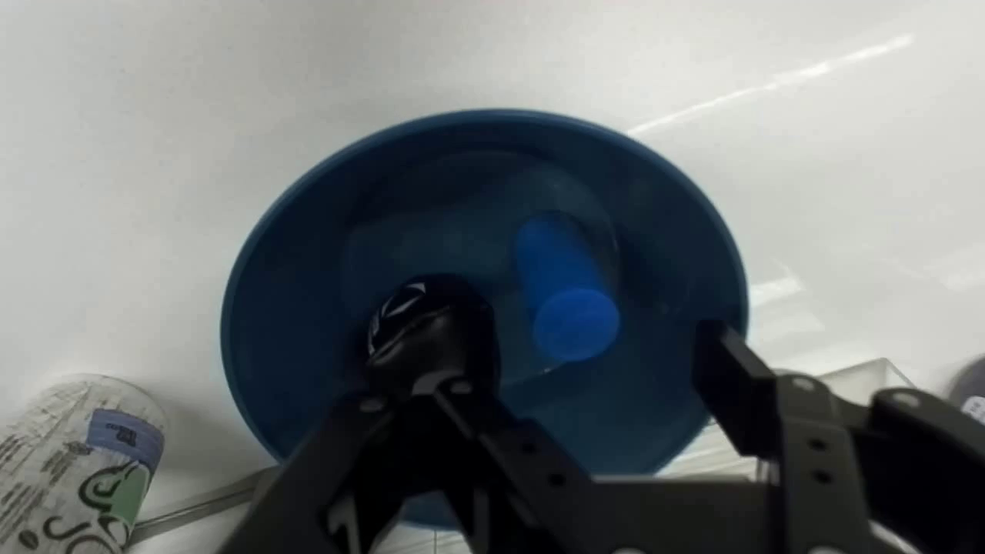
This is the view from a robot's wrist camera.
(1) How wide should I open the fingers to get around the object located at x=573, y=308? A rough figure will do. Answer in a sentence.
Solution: The span of the object located at x=573, y=308 from edge to edge is 0.03 m.
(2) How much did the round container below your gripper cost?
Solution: I can't tell its price from the photo.
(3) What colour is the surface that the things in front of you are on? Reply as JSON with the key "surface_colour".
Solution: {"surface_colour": "white"}
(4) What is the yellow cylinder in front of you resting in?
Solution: The cylinder is blue, not yellow; it's in a bowl.
